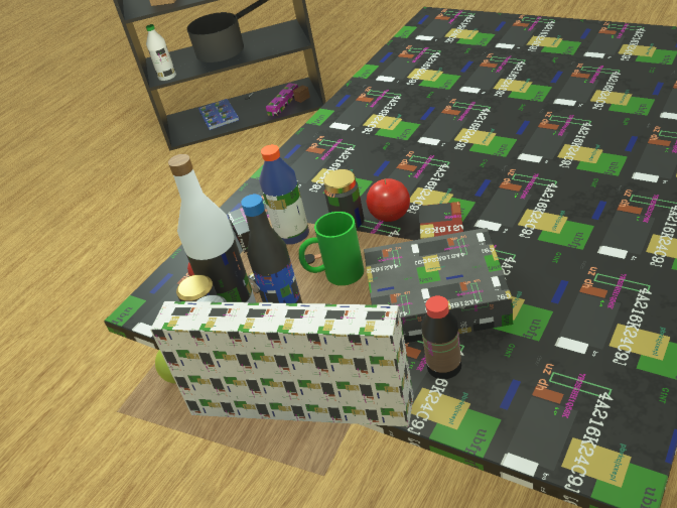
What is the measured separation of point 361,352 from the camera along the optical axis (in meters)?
0.92

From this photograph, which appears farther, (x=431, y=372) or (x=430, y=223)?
(x=430, y=223)

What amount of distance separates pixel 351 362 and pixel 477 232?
37.3cm

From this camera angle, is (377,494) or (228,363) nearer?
(228,363)

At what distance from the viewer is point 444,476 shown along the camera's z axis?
1709 millimetres

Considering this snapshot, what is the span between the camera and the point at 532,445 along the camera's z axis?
952mm

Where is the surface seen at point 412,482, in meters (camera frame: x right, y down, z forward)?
(0.170, 0.523, 1.712)

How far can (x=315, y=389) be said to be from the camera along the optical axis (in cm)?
99.0

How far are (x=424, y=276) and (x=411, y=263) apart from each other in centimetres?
3.8

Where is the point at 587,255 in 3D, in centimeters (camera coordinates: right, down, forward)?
(40.2, 0.2, 119.5)

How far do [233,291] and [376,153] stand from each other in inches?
19.92

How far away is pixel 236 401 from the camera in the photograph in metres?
1.04

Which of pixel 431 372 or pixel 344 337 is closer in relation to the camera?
pixel 344 337

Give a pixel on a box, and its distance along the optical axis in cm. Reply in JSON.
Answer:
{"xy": [288, 361], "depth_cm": 96.1}

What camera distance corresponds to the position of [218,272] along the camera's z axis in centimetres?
113.0

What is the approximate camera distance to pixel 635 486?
885 millimetres

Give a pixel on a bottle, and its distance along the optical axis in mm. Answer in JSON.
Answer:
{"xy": [282, 197], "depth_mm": 1278}

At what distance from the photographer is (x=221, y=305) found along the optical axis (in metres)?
0.98

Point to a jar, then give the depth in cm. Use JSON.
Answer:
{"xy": [344, 195], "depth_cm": 128.9}

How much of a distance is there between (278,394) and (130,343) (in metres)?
1.32
